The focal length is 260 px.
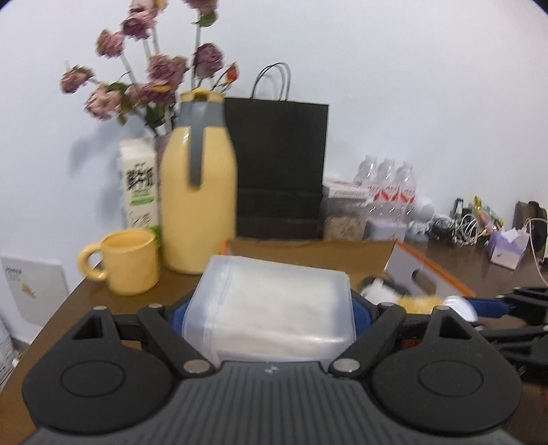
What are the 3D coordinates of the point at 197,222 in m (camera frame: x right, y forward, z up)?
(-0.120, 0.400, 0.010)

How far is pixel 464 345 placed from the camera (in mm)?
55

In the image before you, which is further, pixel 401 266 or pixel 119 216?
pixel 119 216

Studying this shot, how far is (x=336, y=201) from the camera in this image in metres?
0.544

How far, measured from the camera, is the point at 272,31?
1.716 ft

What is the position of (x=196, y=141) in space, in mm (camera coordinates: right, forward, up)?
(-105, 329, 121)

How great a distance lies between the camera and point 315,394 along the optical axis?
4.9 centimetres

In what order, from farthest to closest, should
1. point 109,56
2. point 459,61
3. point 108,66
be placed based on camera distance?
point 459,61
point 108,66
point 109,56

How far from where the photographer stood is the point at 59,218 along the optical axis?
1.981 ft

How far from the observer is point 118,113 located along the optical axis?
0.394m

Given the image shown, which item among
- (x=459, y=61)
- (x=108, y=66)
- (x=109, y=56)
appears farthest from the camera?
(x=459, y=61)

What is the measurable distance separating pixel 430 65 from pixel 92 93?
915 millimetres

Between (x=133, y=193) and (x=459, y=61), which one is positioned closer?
(x=133, y=193)

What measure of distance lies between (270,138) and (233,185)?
0.521 ft

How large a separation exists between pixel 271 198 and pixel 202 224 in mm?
196

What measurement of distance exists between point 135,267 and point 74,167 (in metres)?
0.498

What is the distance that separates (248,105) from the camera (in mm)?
498

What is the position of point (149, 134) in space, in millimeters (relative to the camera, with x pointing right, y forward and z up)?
(-317, 572, 242)

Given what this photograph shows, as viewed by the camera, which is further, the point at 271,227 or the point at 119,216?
the point at 119,216

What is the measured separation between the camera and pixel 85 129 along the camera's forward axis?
0.541 m

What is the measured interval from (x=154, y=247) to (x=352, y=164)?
1.765 ft

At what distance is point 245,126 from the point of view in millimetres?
510

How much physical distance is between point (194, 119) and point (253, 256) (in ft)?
0.769
